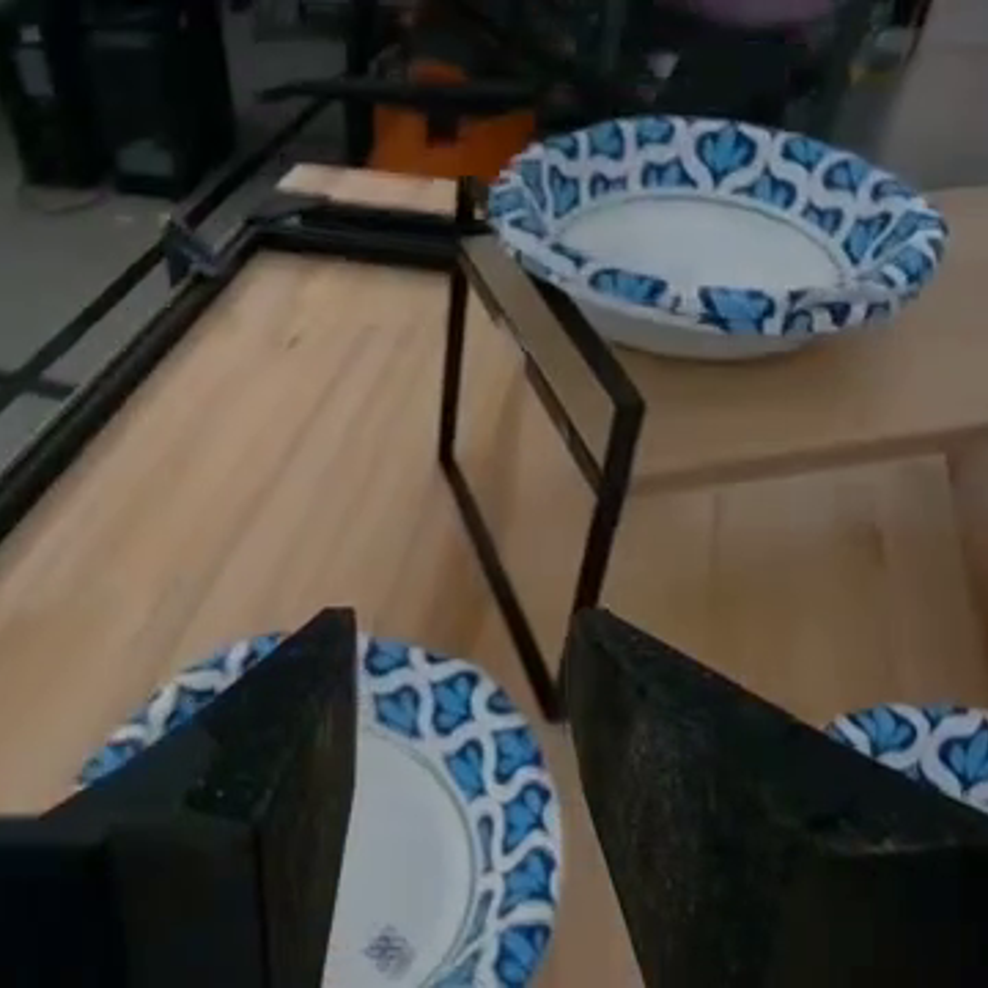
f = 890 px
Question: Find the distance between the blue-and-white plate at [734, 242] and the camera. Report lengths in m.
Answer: 0.426

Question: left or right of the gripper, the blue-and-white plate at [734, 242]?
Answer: right

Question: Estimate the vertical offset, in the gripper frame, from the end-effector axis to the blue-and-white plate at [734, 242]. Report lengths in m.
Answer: up 0.028

